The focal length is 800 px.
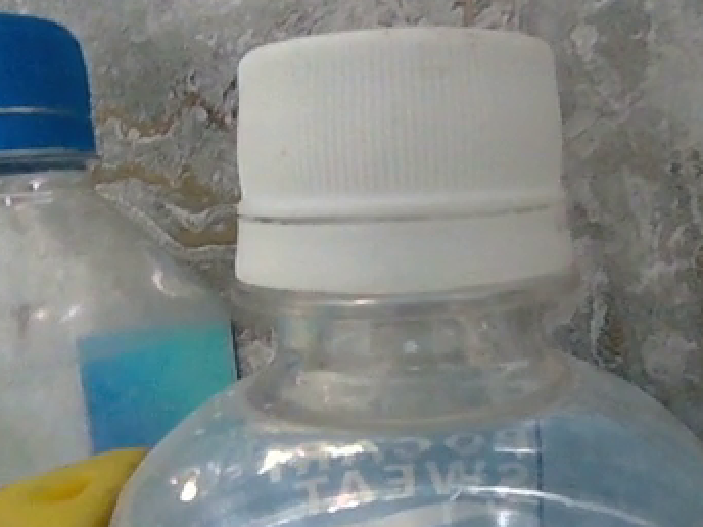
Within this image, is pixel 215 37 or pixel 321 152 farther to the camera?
pixel 215 37

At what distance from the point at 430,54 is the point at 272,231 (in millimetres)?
22

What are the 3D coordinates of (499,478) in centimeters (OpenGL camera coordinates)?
(1.2, -1.8, -6.8)

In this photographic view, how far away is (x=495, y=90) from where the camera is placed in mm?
72

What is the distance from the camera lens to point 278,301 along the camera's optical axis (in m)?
0.078

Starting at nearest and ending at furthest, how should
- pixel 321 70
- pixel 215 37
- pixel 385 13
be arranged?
pixel 321 70 < pixel 385 13 < pixel 215 37

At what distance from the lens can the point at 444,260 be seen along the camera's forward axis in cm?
7.2

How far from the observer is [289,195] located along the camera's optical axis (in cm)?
7.5

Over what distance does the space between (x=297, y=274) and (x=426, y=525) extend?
0.081 ft

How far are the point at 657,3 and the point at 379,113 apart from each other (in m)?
0.042

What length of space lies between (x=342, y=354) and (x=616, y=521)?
2.8 cm

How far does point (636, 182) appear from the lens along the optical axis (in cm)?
9.4

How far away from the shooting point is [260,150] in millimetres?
77

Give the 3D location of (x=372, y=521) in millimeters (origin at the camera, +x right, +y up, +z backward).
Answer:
(2, -21, -67)

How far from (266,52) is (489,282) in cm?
3.0

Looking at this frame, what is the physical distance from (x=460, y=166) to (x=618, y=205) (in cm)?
3.4

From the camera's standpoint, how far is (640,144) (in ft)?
0.306

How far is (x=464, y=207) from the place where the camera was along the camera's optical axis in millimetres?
71

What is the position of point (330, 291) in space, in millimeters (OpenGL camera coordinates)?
(-2, -2, -74)

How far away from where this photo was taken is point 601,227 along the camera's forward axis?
0.321ft

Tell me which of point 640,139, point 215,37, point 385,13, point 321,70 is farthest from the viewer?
point 215,37

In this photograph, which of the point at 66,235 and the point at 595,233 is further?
the point at 66,235

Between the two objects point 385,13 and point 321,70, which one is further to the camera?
point 385,13
